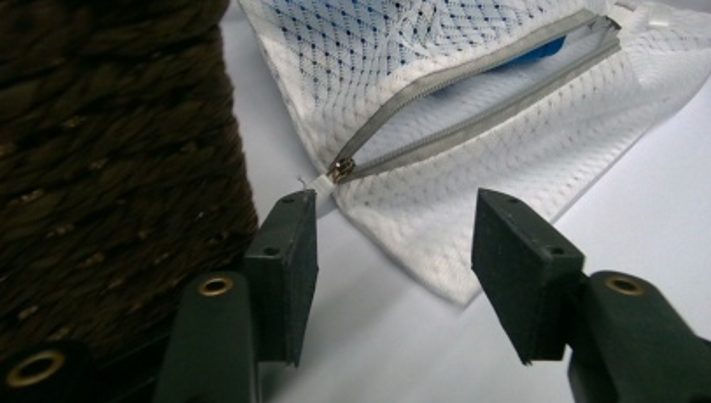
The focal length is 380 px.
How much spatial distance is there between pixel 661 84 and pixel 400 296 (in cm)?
19.8

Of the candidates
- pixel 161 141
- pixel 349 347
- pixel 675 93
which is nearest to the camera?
pixel 161 141

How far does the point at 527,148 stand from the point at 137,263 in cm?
16.6

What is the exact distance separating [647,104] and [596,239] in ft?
0.330

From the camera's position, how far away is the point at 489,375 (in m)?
0.121

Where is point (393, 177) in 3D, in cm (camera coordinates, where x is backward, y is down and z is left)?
(-15.9, -1.0, -1.6)

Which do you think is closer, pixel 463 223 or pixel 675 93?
pixel 463 223

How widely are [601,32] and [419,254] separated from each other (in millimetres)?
211

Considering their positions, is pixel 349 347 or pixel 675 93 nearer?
pixel 349 347

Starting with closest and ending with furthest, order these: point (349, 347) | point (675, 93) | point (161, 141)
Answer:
1. point (161, 141)
2. point (349, 347)
3. point (675, 93)

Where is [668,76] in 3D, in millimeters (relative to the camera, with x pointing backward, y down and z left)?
(-213, -71, -178)

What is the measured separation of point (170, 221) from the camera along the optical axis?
0.083m

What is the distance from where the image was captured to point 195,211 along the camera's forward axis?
86mm

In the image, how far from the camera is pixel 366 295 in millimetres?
135

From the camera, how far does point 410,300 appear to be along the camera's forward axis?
0.135 metres

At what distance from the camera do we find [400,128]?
18.0 cm

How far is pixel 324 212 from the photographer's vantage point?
0.497 ft

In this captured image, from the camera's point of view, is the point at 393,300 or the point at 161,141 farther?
the point at 393,300

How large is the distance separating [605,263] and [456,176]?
0.070 meters

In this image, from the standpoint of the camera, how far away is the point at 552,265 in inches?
2.67

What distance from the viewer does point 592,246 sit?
15.9 cm

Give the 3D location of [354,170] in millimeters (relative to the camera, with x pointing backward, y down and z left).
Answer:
(-157, -13, 0)

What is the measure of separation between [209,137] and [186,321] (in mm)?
35
